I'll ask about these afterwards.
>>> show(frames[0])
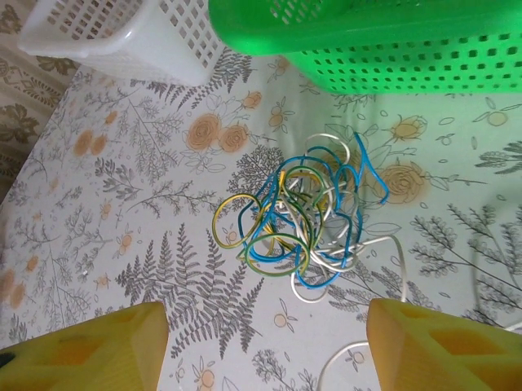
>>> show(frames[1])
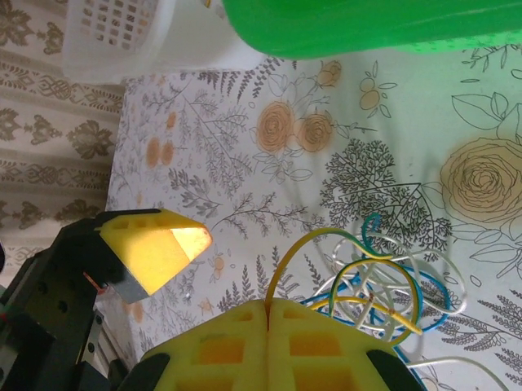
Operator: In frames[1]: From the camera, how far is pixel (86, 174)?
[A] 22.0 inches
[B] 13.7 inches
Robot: [A]
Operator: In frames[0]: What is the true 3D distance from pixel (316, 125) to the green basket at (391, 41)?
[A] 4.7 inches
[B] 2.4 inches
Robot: [A]
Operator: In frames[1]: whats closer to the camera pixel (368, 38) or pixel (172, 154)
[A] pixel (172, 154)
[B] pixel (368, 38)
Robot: [B]
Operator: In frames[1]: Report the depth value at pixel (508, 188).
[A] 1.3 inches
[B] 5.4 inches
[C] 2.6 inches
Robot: [B]
